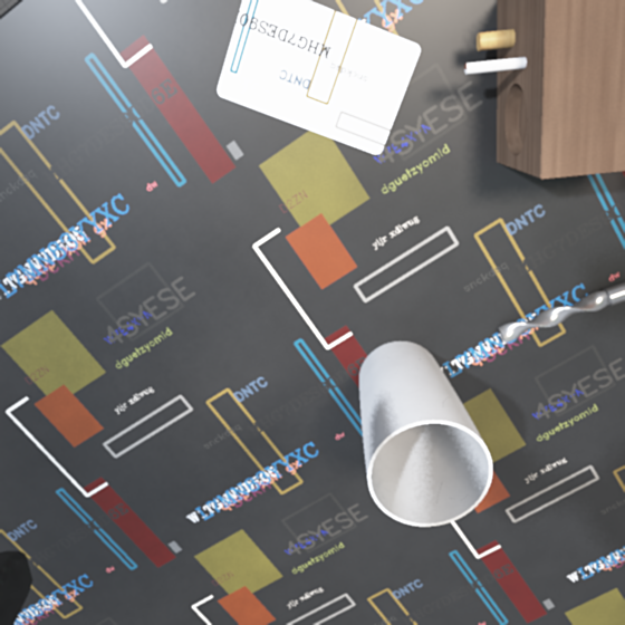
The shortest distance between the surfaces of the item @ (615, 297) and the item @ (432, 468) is 3.8 centimetres.
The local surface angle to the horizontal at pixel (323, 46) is 0 deg.
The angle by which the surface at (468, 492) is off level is 89 deg.
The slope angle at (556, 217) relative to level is 0 deg.
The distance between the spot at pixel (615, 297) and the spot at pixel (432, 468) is 13.4 centimetres.
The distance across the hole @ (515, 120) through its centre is 3.1 centimetres.
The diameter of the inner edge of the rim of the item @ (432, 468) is 5.1 centimetres.
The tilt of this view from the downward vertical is 20 deg.
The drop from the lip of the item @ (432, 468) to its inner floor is 9.0 centimetres.
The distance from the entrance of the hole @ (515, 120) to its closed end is 0.7 centimetres.
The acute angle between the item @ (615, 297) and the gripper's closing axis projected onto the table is 21 deg.
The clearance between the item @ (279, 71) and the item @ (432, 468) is 10.3 centimetres.
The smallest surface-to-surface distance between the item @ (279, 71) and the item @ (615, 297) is 11.6 centimetres.
